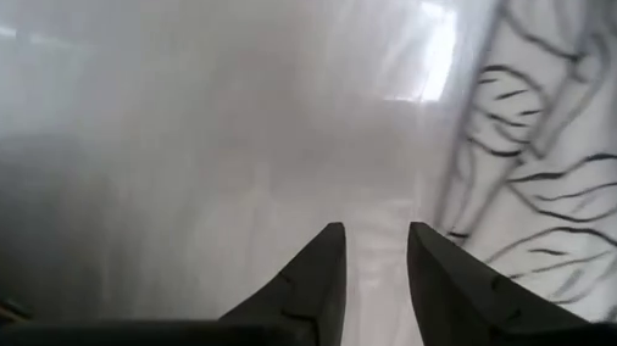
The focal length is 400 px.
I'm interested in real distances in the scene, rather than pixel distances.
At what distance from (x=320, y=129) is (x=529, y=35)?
70mm

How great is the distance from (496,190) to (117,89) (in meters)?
0.12

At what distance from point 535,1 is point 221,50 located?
0.311 feet

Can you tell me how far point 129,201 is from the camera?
13.1cm

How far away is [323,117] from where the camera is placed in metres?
0.12

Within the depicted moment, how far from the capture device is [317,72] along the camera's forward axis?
0.394ft

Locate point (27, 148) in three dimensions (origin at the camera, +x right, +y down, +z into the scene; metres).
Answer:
(-0.086, -0.008, 0.126)

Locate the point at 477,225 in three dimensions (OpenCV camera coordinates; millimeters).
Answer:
(58, 18, 131)

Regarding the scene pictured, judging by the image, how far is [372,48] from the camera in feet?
0.39

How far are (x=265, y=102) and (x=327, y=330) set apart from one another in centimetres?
7.4

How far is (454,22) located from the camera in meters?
0.12

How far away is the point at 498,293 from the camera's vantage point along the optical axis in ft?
0.21

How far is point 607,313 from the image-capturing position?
0.14 metres

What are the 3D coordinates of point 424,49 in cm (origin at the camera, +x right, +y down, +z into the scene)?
(3.5, -3.8, 11.7)

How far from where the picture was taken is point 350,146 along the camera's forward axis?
4.94 inches

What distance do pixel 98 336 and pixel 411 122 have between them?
0.11 meters

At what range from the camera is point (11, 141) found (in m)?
0.12

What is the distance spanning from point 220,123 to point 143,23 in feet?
0.12
